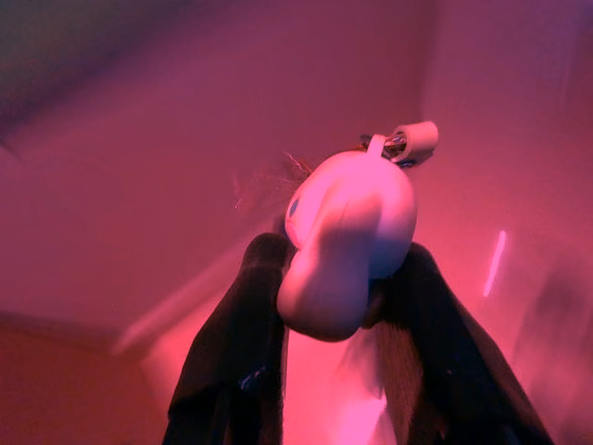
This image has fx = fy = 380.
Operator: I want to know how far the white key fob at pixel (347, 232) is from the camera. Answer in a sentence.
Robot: The depth of the white key fob at pixel (347, 232) is 6.9 centimetres.
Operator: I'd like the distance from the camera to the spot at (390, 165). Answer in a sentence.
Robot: The depth of the spot at (390, 165) is 7.8 centimetres.
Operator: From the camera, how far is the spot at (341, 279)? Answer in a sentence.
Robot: The estimated depth of the spot at (341, 279) from the camera is 6.8 centimetres.
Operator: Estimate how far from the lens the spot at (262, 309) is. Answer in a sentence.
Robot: The depth of the spot at (262, 309) is 6.7 centimetres.
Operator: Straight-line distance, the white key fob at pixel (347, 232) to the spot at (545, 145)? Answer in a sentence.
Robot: distance from the white key fob at pixel (347, 232) to the spot at (545, 145) is roughly 96.7 centimetres
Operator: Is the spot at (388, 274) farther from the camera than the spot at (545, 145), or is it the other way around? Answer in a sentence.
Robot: Out of the spot at (388, 274) and the spot at (545, 145), the one further from the camera is the spot at (545, 145).
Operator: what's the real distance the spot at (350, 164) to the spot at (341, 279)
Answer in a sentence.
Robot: The real-world distance between the spot at (350, 164) and the spot at (341, 279) is approximately 2.4 centimetres.
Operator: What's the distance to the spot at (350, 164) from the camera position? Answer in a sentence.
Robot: In this image, the depth of the spot at (350, 164) is roughly 7.7 centimetres.
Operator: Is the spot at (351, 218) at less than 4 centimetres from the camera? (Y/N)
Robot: N
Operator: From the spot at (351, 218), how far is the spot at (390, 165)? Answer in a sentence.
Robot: The distance separating the spot at (351, 218) and the spot at (390, 165) is roughly 1.7 centimetres.
